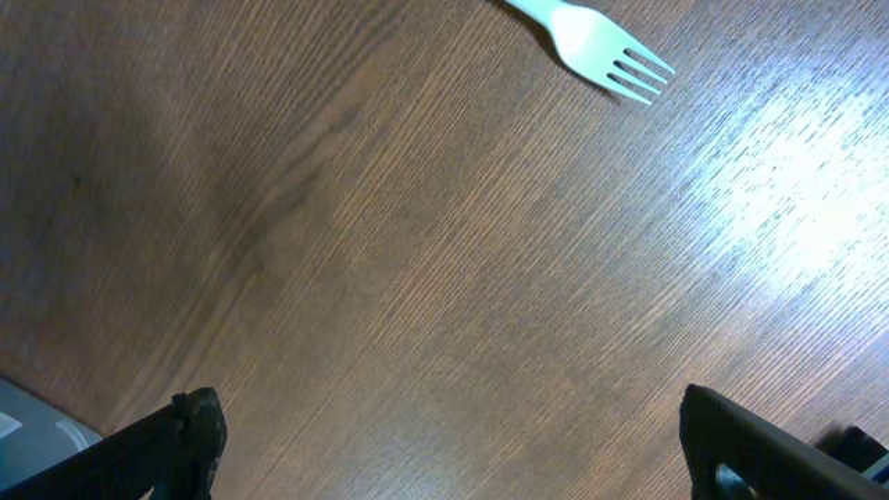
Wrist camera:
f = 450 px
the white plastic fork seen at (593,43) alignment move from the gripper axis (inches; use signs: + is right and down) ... [2.7, -2.8]
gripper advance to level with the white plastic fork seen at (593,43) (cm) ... 15.4
